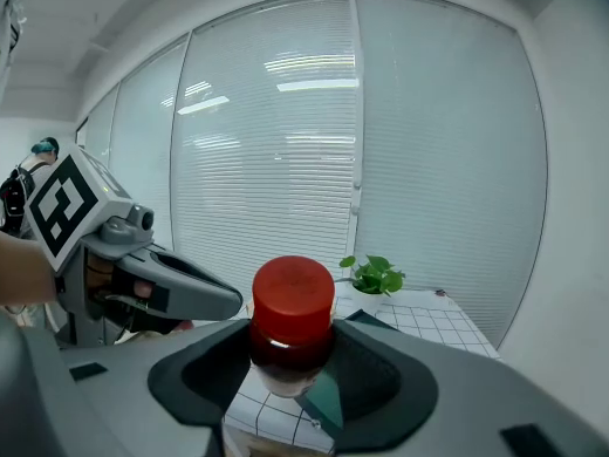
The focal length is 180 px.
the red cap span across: 34 millimeters
